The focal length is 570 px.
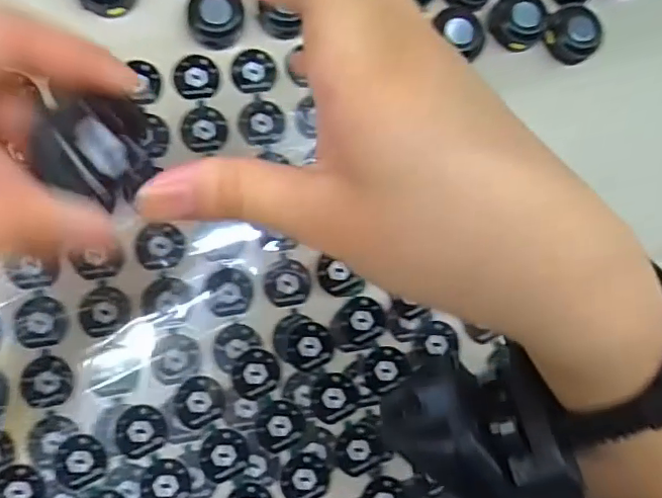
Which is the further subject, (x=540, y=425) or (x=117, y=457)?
(x=117, y=457)

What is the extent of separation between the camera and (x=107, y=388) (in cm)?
25.9

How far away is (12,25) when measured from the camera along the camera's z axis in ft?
0.378

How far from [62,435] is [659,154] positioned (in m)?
0.352

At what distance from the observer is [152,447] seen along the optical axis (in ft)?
0.849

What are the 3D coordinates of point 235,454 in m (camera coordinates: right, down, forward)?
(-0.045, 0.097, 0.264)

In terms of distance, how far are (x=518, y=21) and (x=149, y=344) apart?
0.253 meters

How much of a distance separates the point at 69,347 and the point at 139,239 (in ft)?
0.195

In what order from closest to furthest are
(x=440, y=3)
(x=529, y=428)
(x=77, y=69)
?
1. (x=77, y=69)
2. (x=529, y=428)
3. (x=440, y=3)

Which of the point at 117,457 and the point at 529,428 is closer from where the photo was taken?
the point at 529,428

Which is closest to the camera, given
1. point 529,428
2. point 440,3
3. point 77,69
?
point 77,69

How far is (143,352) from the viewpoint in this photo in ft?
0.866

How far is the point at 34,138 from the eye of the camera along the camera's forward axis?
0.134 meters

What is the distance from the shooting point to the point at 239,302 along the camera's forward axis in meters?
0.274

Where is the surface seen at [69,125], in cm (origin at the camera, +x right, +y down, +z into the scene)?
(-6.5, -3.0, 13.7)

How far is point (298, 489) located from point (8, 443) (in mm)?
134

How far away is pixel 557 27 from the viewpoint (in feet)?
1.023

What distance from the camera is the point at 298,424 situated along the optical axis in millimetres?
271

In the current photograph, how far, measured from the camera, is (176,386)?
0.264 meters

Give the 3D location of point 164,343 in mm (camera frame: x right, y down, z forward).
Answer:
(-79, 45, 266)

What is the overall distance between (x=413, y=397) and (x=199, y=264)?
0.140 meters

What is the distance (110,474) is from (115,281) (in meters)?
0.088

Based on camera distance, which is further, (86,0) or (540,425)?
(86,0)
